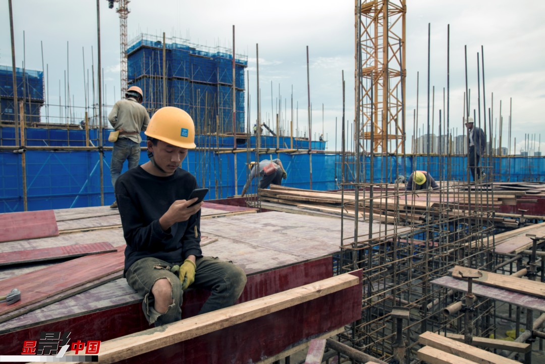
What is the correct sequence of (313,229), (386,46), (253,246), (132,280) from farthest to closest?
(386,46) → (313,229) → (253,246) → (132,280)

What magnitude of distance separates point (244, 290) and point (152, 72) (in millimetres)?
31479

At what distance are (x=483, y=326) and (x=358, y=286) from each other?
428 centimetres

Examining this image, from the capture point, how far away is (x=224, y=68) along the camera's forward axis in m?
34.5

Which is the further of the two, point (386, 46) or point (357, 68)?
point (386, 46)

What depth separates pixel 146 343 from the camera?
82.0 inches

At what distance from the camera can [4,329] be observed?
207 cm

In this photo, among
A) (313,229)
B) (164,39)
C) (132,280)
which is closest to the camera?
(132,280)

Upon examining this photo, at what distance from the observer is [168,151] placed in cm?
266

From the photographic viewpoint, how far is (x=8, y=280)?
9.16 feet

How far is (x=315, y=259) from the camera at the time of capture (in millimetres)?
3703

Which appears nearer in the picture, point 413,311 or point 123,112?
point 123,112

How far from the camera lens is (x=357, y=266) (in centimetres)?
398

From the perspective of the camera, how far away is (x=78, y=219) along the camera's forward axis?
5.68m

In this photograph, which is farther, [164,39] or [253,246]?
[164,39]

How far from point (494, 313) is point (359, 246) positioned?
4.11 m

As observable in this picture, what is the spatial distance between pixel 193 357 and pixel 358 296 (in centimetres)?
185

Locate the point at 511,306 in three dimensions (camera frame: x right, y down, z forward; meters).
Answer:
(5.80, 3.00, 8.58)

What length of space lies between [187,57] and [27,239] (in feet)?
101

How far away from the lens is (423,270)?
17.9 feet

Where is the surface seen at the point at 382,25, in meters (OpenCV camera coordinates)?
(7.52, -10.71, 24.28)

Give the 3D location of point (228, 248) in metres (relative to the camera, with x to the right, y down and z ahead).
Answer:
(-0.49, 0.75, 3.98)

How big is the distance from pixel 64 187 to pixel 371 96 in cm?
1058
